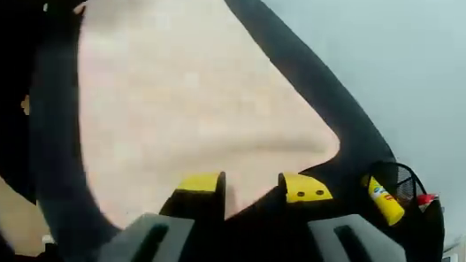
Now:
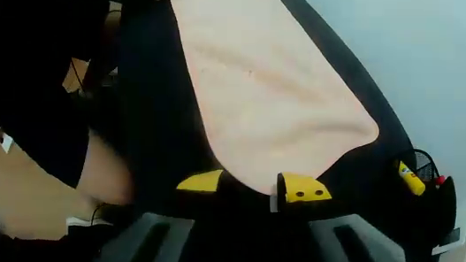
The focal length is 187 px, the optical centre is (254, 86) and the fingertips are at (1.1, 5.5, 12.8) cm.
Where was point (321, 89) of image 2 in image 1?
[269, 103]
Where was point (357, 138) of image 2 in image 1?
[311, 156]
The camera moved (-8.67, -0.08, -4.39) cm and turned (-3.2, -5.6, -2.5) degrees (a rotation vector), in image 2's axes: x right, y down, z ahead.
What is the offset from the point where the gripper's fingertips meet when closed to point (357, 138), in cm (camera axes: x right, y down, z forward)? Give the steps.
In image 1: (311, 156)
Lens distortion: too large to triangulate
Estimated depth ≈ 29.3 cm
Right of the camera ≈ 18.7 cm
Down from the camera ≈ 9.5 cm
From the fingertips = (right, down, depth) - fingertips = (18.7, 9.5, 29.3) - (1.1, 5.5, 12.8) = (17.6, 4.0, 16.5) cm
Between the fingers? no
